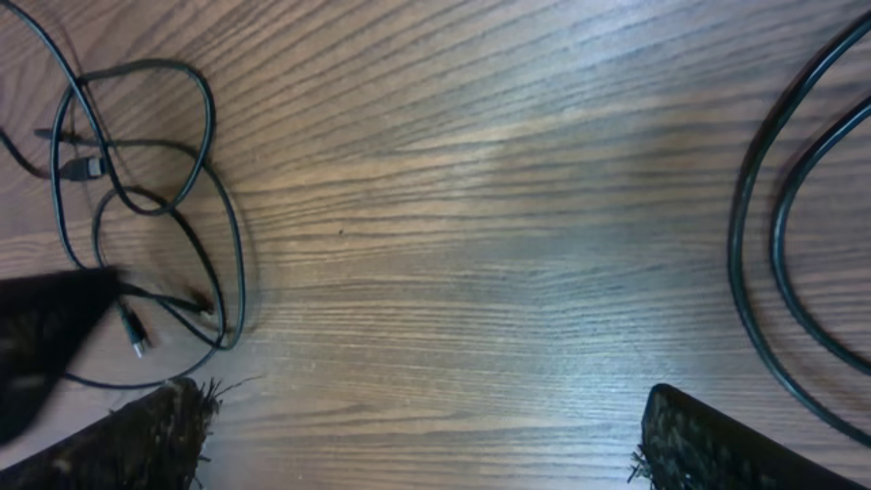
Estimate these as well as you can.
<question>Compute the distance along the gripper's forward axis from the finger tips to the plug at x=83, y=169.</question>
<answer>Only counting the approach direction, the plug at x=83, y=169 is forward of the fingertip plane by 25.6 centimeters.</answer>
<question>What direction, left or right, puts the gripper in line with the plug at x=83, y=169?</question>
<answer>Measured against the claw, the plug at x=83, y=169 lies left.</answer>
